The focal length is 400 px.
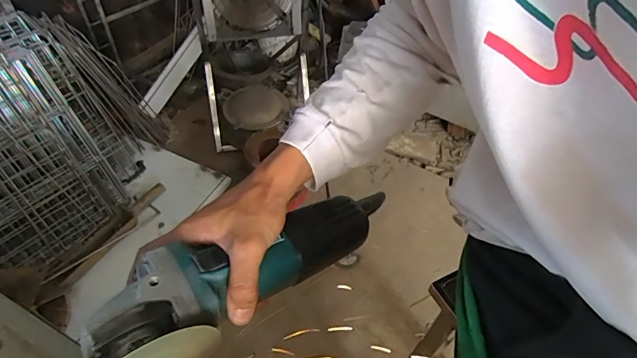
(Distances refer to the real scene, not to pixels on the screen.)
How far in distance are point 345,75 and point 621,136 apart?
217 millimetres

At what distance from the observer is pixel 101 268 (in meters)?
1.041

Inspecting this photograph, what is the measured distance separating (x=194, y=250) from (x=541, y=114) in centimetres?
25.4

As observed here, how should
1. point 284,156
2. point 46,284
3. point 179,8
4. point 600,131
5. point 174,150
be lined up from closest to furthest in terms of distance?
point 600,131, point 284,156, point 46,284, point 174,150, point 179,8

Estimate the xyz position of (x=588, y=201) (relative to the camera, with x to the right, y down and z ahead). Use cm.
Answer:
(15.6, 1.3, 24.0)

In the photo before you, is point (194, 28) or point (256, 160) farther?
point (194, 28)

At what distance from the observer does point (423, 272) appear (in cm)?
115.4

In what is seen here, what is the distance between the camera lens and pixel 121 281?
1045 mm

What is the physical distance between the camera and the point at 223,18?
46.04 inches

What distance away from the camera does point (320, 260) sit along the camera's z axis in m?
0.373

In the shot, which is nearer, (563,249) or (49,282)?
(563,249)

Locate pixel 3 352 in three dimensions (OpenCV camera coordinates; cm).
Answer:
(-29.0, 15.9, 35.7)

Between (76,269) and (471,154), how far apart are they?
1.017 metres

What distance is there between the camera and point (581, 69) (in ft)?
0.687

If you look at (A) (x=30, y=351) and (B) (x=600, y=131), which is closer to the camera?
(B) (x=600, y=131)

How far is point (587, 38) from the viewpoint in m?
0.196

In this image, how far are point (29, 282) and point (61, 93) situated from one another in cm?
52.9

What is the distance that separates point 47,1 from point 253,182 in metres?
1.214

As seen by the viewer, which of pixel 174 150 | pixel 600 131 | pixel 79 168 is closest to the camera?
pixel 600 131

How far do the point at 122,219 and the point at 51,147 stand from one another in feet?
0.901

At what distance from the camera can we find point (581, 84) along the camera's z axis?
21.5 centimetres

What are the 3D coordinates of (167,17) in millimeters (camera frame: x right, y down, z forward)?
(-601, -640, 1526)

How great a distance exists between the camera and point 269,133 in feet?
3.876
